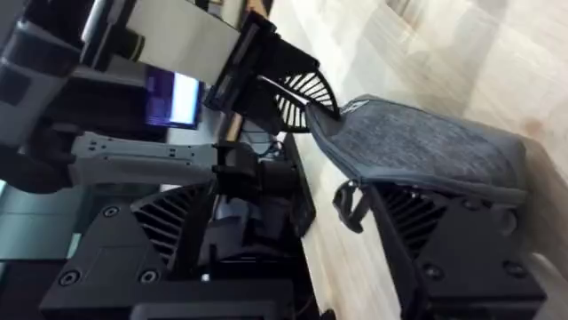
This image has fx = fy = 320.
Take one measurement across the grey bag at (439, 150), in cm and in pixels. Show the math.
Real size: about 16.0 cm
Edge pixels: (311, 130), (524, 164)
Apparent size = sqrt((524 - 311)^2 + (164 - 130)^2) = 216 px
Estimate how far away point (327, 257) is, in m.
0.46
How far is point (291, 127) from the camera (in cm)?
33.9
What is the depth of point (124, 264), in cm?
11.3
